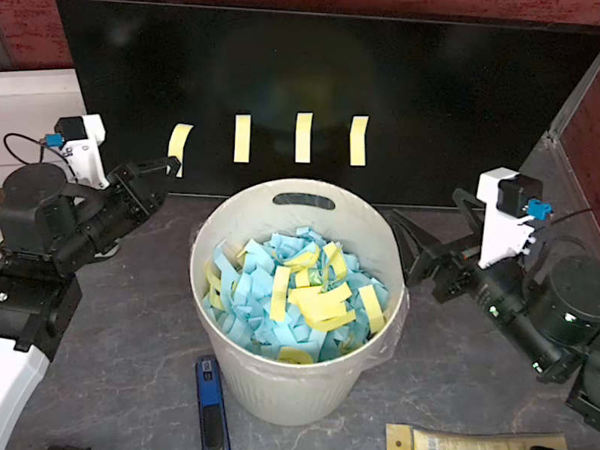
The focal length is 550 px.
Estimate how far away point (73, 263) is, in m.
0.555
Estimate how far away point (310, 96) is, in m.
0.943
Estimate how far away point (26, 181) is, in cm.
50.9
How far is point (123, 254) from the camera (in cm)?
102.4
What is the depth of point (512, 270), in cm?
52.7
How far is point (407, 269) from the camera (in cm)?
56.8
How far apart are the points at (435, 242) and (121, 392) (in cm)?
58.3
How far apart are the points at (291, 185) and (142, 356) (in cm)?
39.8
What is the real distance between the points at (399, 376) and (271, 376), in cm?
35.8
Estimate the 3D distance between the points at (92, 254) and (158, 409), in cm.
37.3
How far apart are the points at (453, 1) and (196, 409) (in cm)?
84.7
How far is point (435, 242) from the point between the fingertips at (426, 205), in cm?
9.2
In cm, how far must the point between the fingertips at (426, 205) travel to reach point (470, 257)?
10.4
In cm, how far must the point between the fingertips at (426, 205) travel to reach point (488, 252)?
10.6
